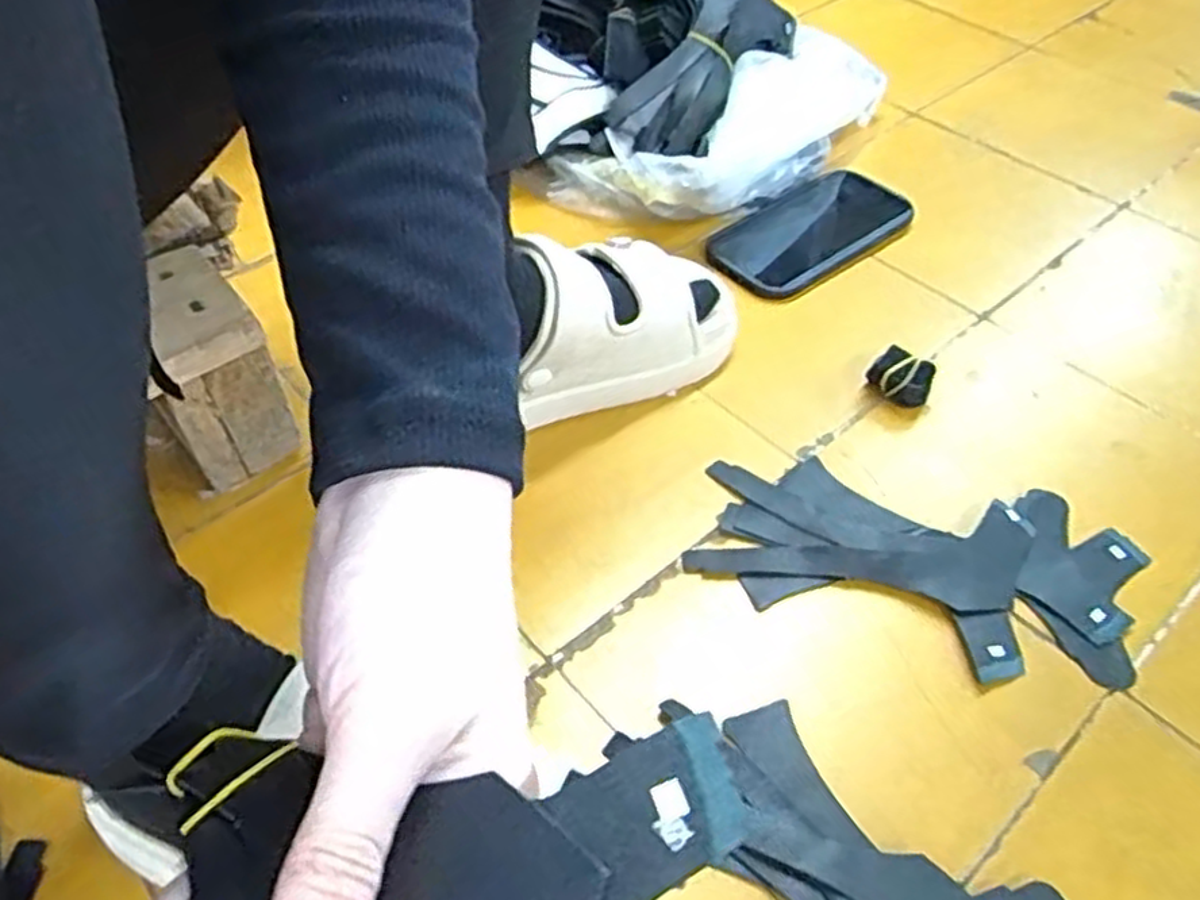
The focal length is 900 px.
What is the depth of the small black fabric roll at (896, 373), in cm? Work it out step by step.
Endpoints: (869, 366), (929, 394)
Real size ≈ 4.3 cm
Size in pixels = √((929 − 869)² + (394 − 366)²) = 66 px
Distance = focal length × real size ÷ size in pixels = 900 × 4.3 ÷ 66 = 58.6 cm
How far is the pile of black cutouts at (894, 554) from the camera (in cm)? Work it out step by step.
Endpoints: (681, 557), (1132, 619)
Real size ≈ 25.7 cm
Size in pixels = √((1132 − 681)² + (619 − 557)²) = 455 px
Distance = focal length × real size ÷ size in pixels = 900 × 25.7 ÷ 455 = 50.8 cm
